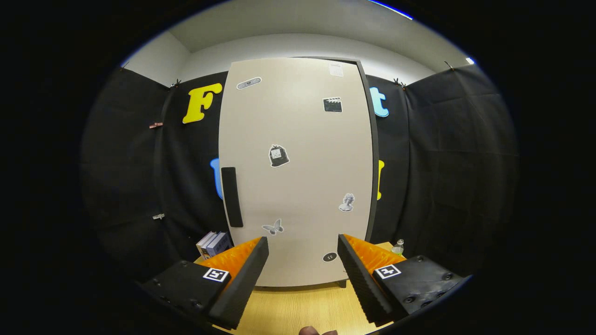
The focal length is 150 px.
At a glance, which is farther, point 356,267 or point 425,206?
point 425,206

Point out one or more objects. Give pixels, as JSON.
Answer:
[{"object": "wooden table", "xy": [303, 311]}]

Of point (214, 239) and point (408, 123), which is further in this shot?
point (408, 123)

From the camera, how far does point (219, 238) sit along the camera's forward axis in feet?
1.623

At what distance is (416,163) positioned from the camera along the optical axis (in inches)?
32.90

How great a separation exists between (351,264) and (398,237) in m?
1.209

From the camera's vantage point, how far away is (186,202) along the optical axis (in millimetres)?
689

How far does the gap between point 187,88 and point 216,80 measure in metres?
0.262

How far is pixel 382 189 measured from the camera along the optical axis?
2.928 feet

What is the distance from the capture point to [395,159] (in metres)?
0.873

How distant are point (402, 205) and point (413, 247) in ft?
1.323

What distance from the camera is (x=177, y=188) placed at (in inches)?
26.76

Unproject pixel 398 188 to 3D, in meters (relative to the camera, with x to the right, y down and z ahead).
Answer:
(0.664, 0.115, 0.891)

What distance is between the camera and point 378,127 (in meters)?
0.852

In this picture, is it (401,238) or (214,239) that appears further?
(401,238)

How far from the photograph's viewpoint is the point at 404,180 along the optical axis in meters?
0.885

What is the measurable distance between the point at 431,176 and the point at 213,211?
1338 mm

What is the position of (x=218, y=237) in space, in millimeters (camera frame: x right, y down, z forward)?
(-336, 296, 505)
